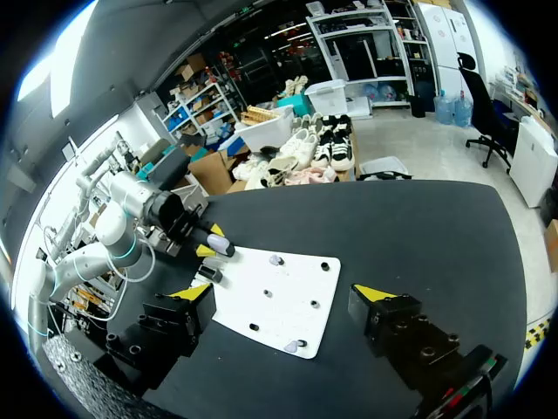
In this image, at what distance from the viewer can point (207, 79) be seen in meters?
2.49

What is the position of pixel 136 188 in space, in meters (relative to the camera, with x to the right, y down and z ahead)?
(-0.348, -0.072, 0.331)

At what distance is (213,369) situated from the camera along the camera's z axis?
221 mm

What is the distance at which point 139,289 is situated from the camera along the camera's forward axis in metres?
0.45

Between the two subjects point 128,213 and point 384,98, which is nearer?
point 128,213

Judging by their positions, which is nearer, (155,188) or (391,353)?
(391,353)

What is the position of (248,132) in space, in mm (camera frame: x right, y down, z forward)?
(-240, -613, 1179)

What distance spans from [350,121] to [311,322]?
118.0 centimetres

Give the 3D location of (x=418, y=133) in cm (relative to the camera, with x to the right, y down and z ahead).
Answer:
(163.2, -103.5, 158.3)

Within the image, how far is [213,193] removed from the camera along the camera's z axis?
1.70 m

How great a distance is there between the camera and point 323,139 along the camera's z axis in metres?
0.91

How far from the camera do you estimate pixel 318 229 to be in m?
0.34

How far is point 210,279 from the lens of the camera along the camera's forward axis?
345mm

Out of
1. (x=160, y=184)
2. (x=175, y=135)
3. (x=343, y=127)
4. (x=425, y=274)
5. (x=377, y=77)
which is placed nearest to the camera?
(x=425, y=274)

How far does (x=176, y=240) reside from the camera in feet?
1.11

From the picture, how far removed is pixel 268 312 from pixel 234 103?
147.55 inches

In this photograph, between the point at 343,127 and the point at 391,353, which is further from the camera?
the point at 343,127

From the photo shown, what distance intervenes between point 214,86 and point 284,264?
3.84 m

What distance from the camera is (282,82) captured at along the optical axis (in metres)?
2.91

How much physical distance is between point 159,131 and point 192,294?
5499mm

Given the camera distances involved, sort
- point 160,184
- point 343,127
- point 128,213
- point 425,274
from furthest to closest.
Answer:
point 160,184 → point 343,127 → point 128,213 → point 425,274

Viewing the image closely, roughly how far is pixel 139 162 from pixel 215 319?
1.56 metres

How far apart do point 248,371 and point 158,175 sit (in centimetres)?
145.9
